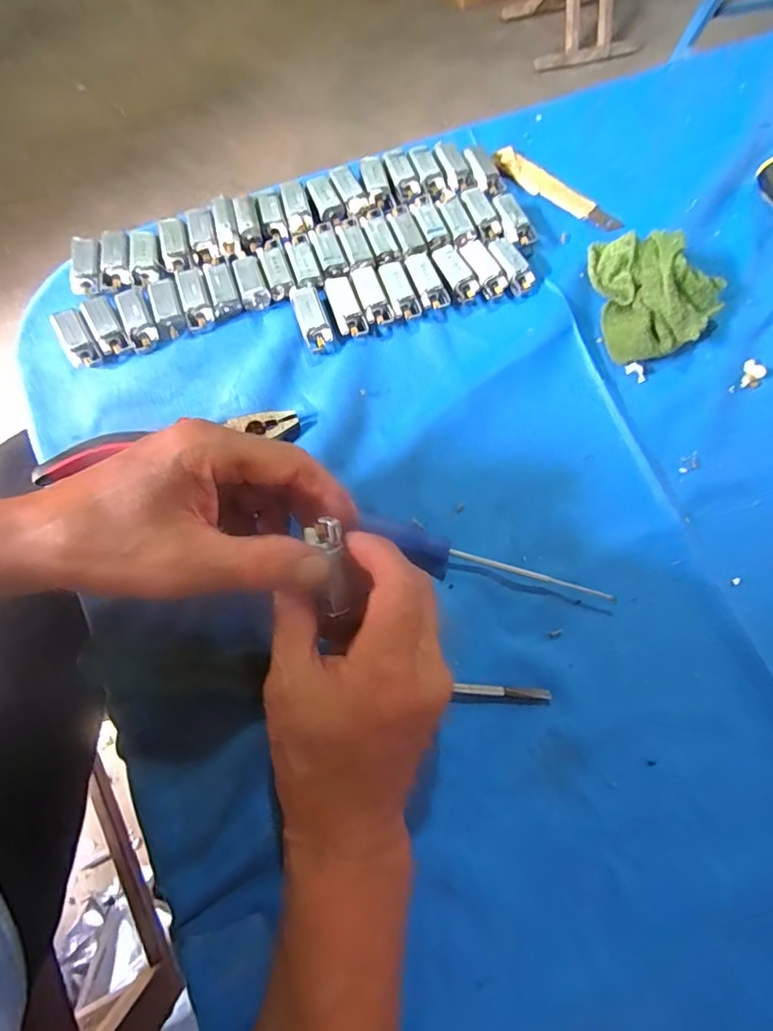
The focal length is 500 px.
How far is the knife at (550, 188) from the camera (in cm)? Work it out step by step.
Opposite edges: (495, 152), (613, 230)
True size parallel to the image plane ≈ 11.5 cm
Apparent size = √((613 - 495)² + (230 - 152)²) = 141 px
Distance = focal length · true size / apparent size = 500 · 11.5 / 141 = 40.8 cm
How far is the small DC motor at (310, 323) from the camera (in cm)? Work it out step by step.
Opposite edges: (301, 287), (323, 351)
True size parallel to the image plane ≈ 4.8 cm
Apparent size = √((323 - 301)² + (351 - 287)²) = 68 px
Distance = focal length · true size / apparent size = 500 · 4.8 / 68 = 35.3 cm
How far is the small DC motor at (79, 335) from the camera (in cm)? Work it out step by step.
Opposite edges: (61, 311), (89, 366)
True size parallel to the image plane ≈ 4.2 cm
Apparent size = √((89 - 61)² + (366 - 311)²) = 62 px
Distance = focal length · true size / apparent size = 500 · 4.2 / 62 = 33.9 cm
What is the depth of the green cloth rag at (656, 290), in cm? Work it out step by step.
Opposite edges: (590, 284), (726, 284)
True size parallel to the image plane ≈ 9.6 cm
Apparent size = 726 - 590 = 136 px
Distance = focal length · true size / apparent size = 500 · 9.6 / 136 = 35.3 cm
